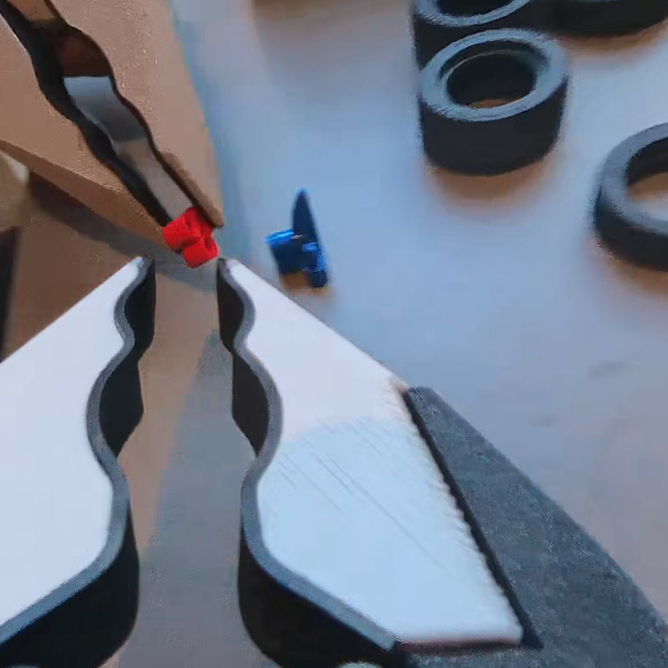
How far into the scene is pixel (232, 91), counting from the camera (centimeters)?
About 27.1 cm.
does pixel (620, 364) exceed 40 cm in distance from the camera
no
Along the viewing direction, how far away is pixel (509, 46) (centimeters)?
22.1 cm from the camera.
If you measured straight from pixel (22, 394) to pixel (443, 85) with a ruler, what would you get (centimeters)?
Roughly 17.6 cm in a straight line.
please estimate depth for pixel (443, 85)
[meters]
About 0.218 m from the camera.
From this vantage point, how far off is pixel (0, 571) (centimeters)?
It's 6.3 cm away.
